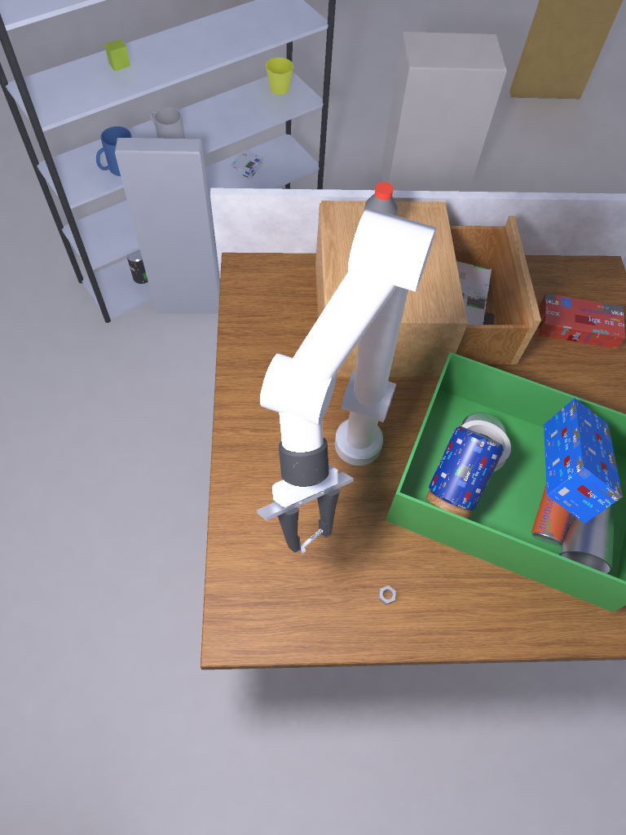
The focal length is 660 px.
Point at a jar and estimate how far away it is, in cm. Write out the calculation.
Pixel: (464, 472)
Endpoints: (447, 509), (481, 435)
Size in the image = √((481 − 447)² + (509 − 435)²) = 81 px
Actual size ≈ 13.2 cm
Depth = focal length × actual size ÷ size in the image = 660 × 13.2 ÷ 81 = 107.6 cm
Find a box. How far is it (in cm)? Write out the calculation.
Pixel: (580, 461)
Endpoints: (545, 467), (613, 453)
Size in the image = √((613 − 545)² + (467 − 453)²) = 69 px
Actual size ≈ 10.8 cm
Depth = focal length × actual size ÷ size in the image = 660 × 10.8 ÷ 69 = 103.3 cm
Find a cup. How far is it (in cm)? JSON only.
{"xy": [591, 541], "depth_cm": 104.3}
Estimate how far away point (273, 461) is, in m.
1.197
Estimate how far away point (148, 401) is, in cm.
210.7
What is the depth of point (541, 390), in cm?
116.7
